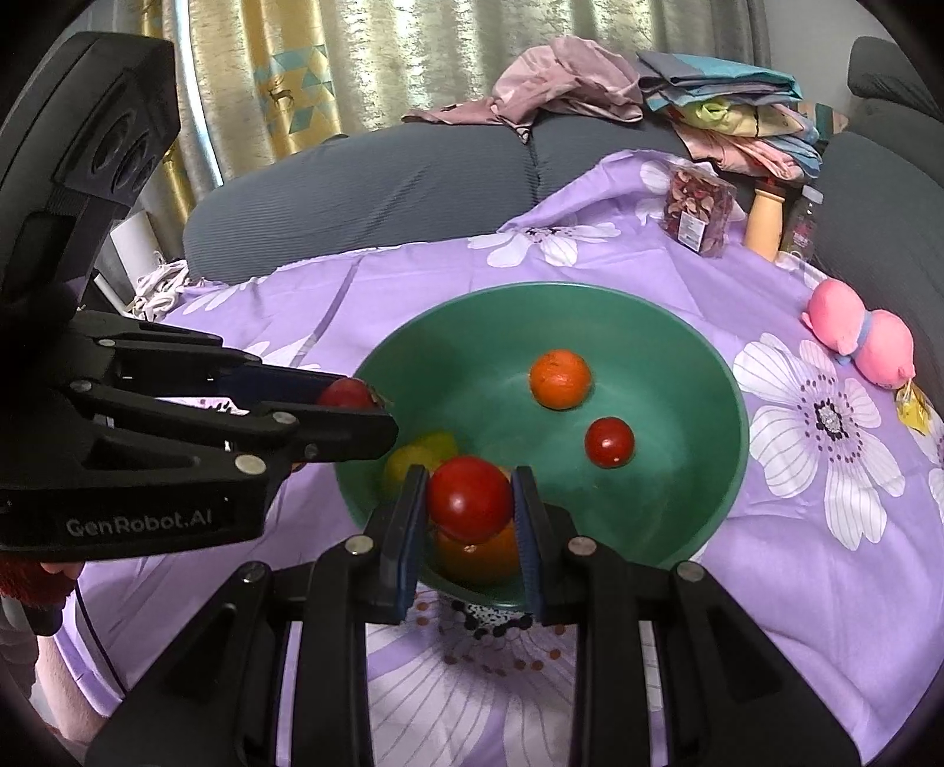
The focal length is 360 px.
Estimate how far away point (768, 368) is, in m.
0.242
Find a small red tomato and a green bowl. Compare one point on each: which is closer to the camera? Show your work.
Small red tomato: at (607, 443), depth ≈ 19.7 cm
Green bowl: at (454, 371), depth ≈ 25.4 cm
Compare the depths: 19.7 < 25.4
Closer to the camera: small red tomato
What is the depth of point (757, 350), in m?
0.247
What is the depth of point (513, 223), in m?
0.537
